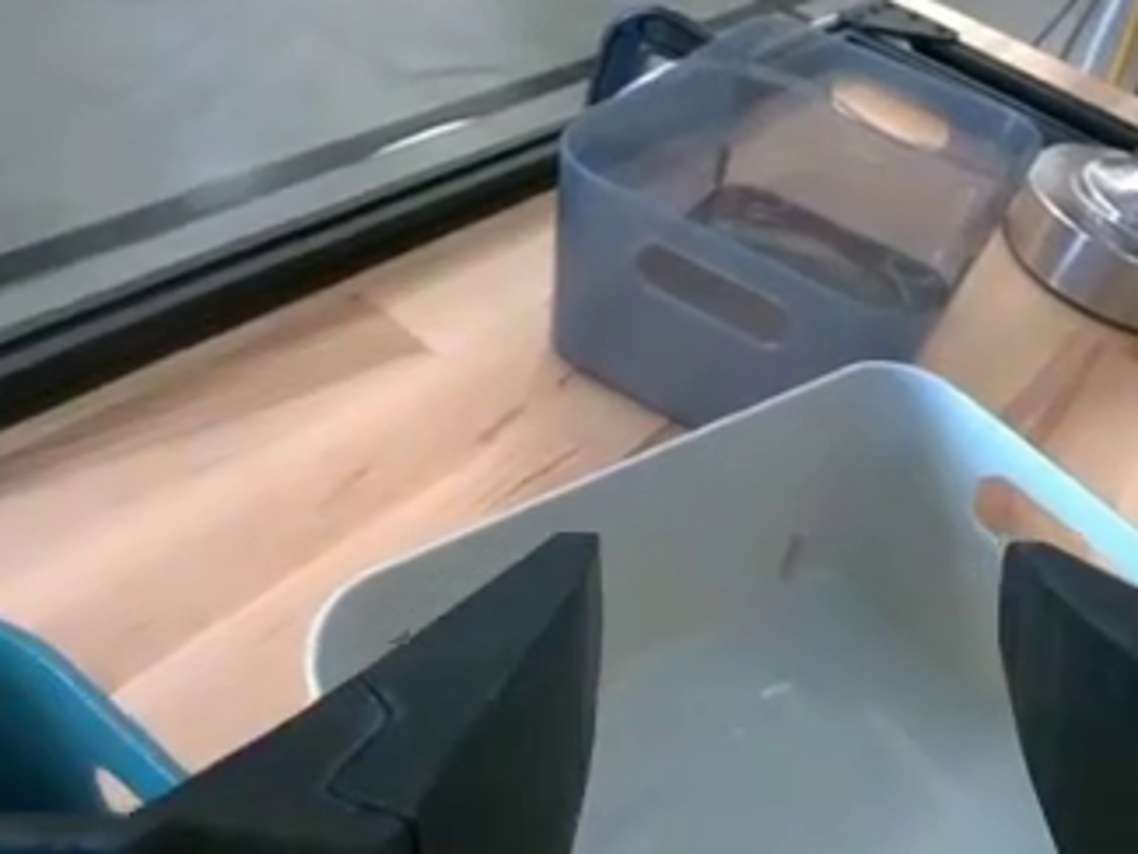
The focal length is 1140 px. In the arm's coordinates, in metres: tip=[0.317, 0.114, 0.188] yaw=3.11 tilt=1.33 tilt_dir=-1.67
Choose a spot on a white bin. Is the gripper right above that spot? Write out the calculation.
White bin: pixel (835, 589)
Where the gripper would land: below the image
Error right in the image ≈ 0.077 m
Error up in the image ≈ 0.179 m
Image right, in the arm's axes = (cos(yaw), sin(yaw)) = (cos(3.11), sin(3.11)) = (-1.000, 0.032)
Image up, in the arm's axes = (-sin(yaw), cos(yaw)) = (-0.032, -1.000)
Move = error right × image right + error up × image up = 0.077 × (-1.000, 0.032) + 0.179 × (-0.032, -1.000) = (-0.083, -0.177) m
Goal = tip + move = (0.317, 0.114) + (-0.083, -0.177) = (0.234, -0.063) m
Distance to move = √((-0.083)² + (-0.177)²) = 0.195 m
Lined up (within 0.02 m)? 0.195 ≥ 0.02, so no
